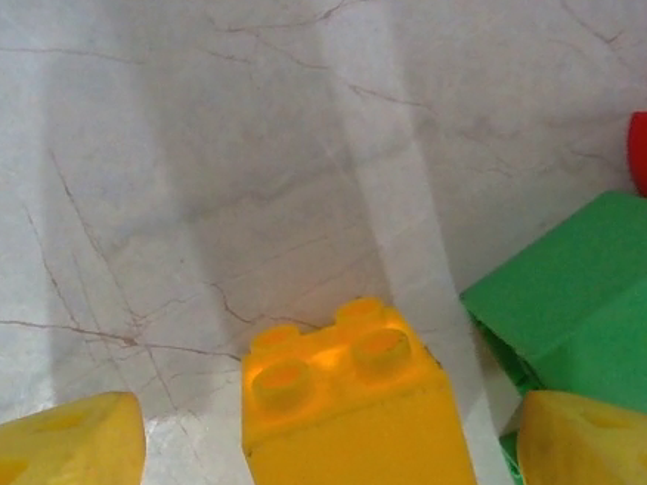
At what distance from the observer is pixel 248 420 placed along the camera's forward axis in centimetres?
8.9

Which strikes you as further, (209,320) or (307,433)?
(209,320)

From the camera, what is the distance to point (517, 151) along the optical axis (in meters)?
0.11

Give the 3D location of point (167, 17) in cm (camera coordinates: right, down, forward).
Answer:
(-2.7, -3.9, 9.9)

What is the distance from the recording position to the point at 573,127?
0.372ft

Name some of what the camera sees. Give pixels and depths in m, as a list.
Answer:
- yellow lego [349, 447]: 0.086 m

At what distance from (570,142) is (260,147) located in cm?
6.1

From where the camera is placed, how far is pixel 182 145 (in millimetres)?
104

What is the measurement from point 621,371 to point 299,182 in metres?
0.06

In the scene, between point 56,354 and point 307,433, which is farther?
point 56,354

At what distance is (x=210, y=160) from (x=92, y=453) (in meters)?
0.05

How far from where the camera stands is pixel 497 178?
4.46 inches

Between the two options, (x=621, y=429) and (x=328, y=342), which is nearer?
(x=621, y=429)

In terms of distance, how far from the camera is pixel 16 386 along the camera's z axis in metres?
0.11

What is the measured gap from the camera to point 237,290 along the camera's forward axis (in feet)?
0.36

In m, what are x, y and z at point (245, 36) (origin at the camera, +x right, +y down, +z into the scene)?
(-0.014, -0.037, 0.101)

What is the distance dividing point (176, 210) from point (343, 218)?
3.1cm

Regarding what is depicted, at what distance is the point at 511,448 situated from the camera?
0.399 feet
